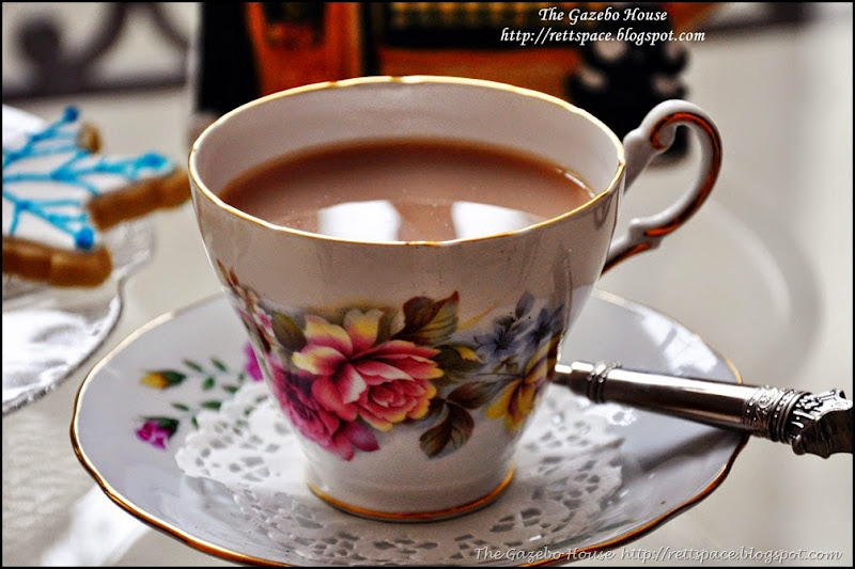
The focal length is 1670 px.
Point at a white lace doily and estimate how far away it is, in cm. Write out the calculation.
Pixel: (345, 539)
Edges: (179, 465), (605, 498)
Apparent span = sqrt((605 - 179)^2 + (498 - 465)^2) = 427 px
Physical span: about 8.8 cm
Distance from the camera = focal length * physical span / apparent span = 1670 * 8.8 / 427 = 34.4 cm
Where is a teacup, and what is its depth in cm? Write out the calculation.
Pixel: (424, 307)
Edges: (292, 423), (664, 103)
Apparent span = sqrt((664 - 292)^2 + (423 - 103)^2) = 491 px
Physical span: about 9.7 cm
Distance from the camera = focal length * physical span / apparent span = 1670 * 9.7 / 491 = 33.0 cm
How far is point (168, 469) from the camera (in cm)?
34.2
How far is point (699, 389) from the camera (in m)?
0.343
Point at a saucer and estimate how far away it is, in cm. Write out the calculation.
Pixel: (296, 527)
Edges: (77, 447), (734, 458)
Apparent span = sqrt((734 - 77)^2 + (458 - 447)^2) = 657 px
Physical span: about 13.6 cm
Distance from the camera = focal length * physical span / apparent span = 1670 * 13.6 / 657 = 34.6 cm
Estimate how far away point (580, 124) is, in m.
0.348
